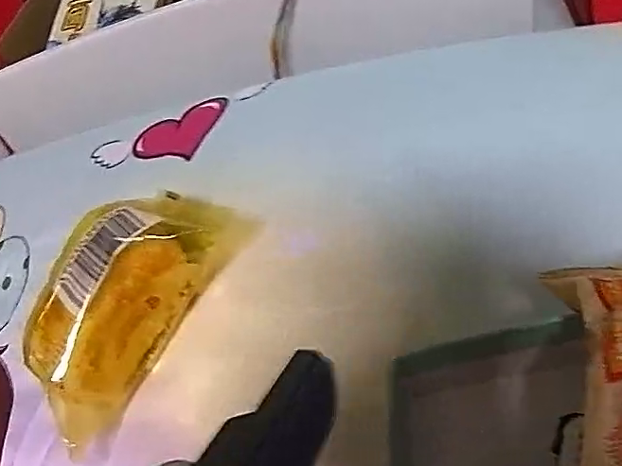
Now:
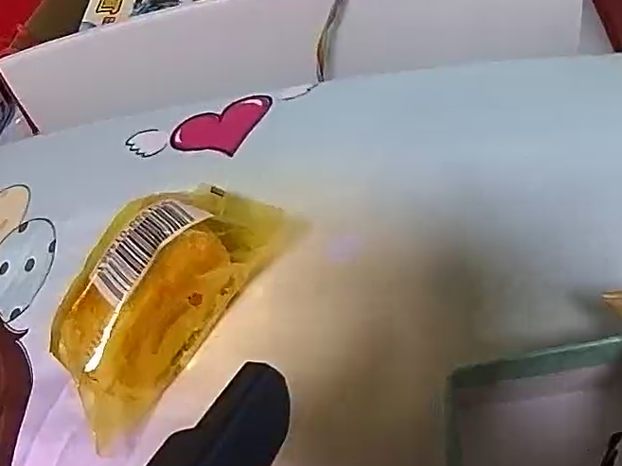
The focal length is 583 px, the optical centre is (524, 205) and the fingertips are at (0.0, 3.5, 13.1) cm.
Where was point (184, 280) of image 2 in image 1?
[141, 285]
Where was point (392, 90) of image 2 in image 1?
[343, 82]
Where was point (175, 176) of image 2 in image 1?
[136, 184]
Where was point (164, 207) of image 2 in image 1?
[118, 214]
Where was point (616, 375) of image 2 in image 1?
[563, 356]
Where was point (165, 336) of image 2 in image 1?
[128, 341]
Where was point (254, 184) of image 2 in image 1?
[208, 186]
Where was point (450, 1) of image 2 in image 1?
out of view
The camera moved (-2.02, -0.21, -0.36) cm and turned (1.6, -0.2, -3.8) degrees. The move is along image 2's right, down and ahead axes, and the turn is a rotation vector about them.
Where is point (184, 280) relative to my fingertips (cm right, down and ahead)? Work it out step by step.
In image 1: (141, 285)
Lens distortion: too large to triangulate
Estimated depth ~ 18.4 cm
Right of the camera ~ -12.3 cm
Down from the camera ~ 2.7 cm
Offset = (right, down, depth) - fingertips = (-12.3, 2.7, 18.4) - (0.0, 3.5, 13.1) = (-12.3, -0.8, 5.3) cm
Is that point where the fingertips would close? no
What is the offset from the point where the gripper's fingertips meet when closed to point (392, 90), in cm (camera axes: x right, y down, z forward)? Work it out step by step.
In image 1: (343, 82)
Lens distortion: too large to triangulate
Estimated depth ~ 29.1 cm
Right of the camera ~ -6.8 cm
Down from the camera ~ -5.9 cm
Offset = (right, down, depth) - fingertips = (-6.8, -5.9, 29.1) - (0.0, 3.5, 13.1) = (-6.8, -9.4, 16.0) cm
Is that point where the fingertips would close? no
